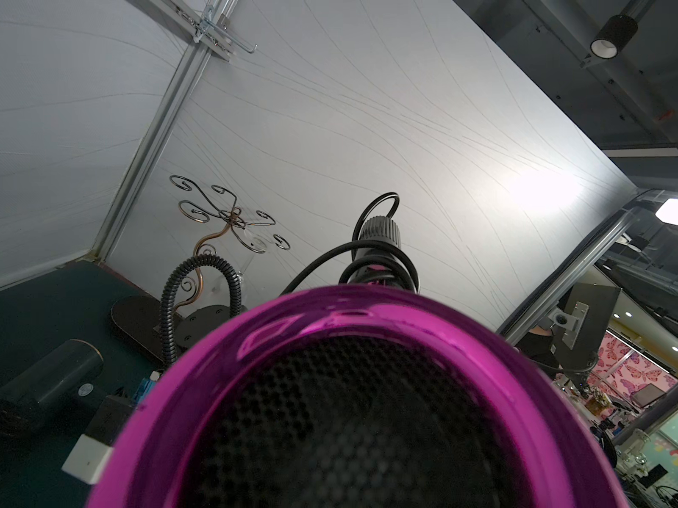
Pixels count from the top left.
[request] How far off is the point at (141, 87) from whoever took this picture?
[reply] Close to 57.2 cm.
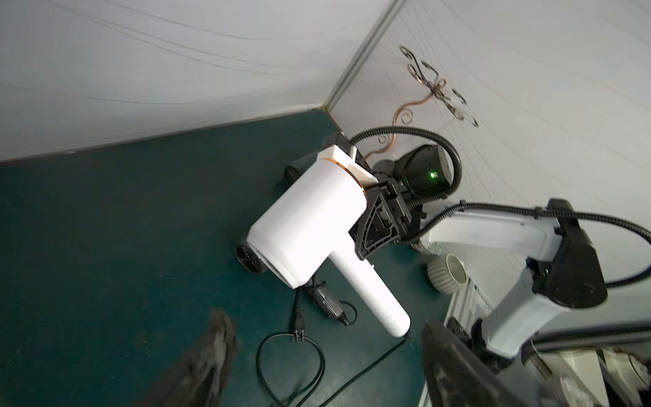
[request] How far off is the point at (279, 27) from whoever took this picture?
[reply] Close to 48.2 cm.
